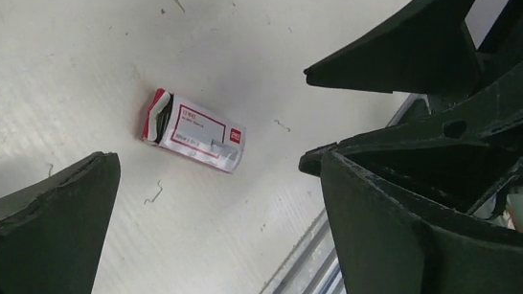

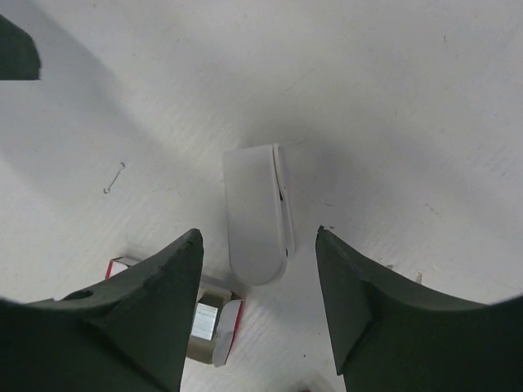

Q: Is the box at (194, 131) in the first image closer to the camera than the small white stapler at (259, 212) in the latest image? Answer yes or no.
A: no
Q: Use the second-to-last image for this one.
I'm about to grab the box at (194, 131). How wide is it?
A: approx. 35mm
